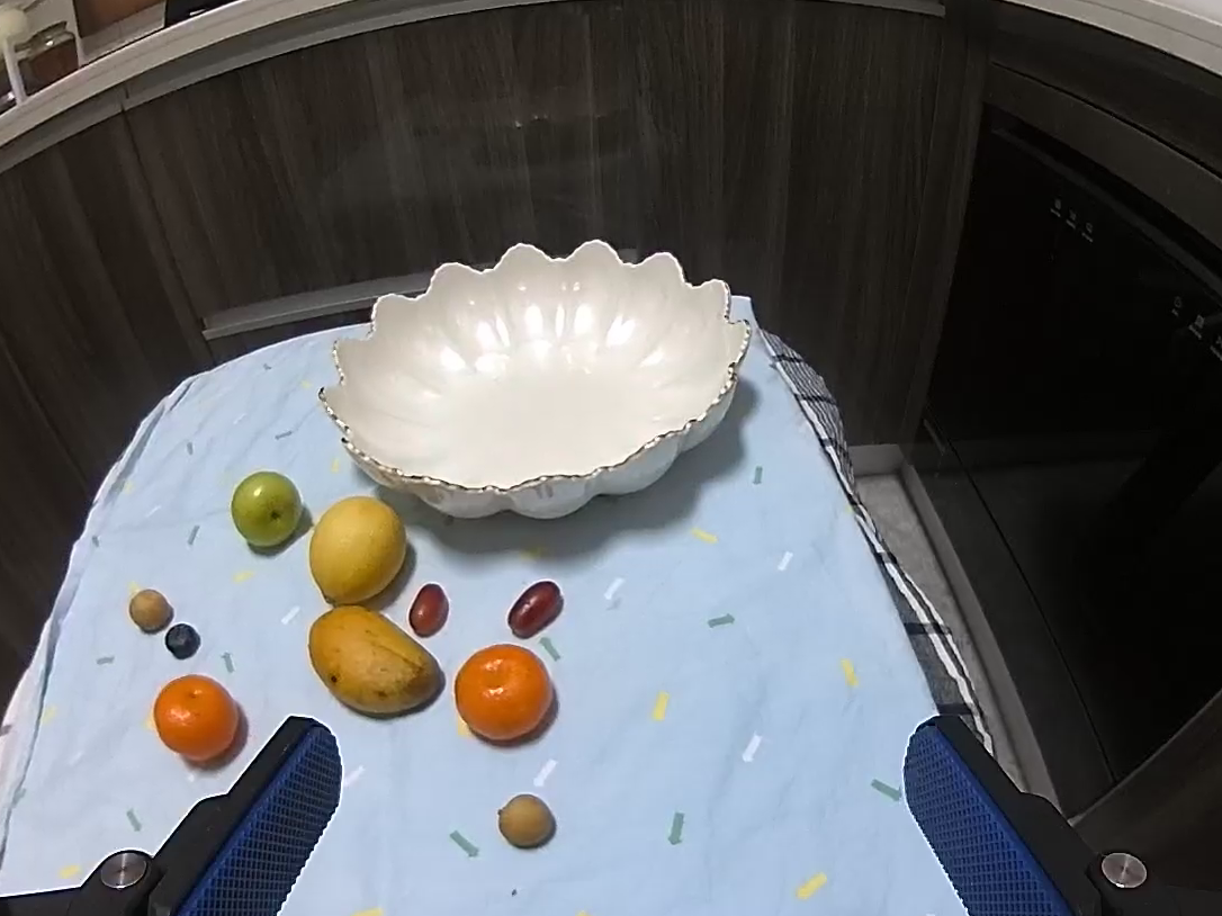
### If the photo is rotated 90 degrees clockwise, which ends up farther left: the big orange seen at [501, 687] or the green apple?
The big orange

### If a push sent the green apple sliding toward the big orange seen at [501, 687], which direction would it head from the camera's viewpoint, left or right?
Right

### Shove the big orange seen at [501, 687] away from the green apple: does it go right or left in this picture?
Right

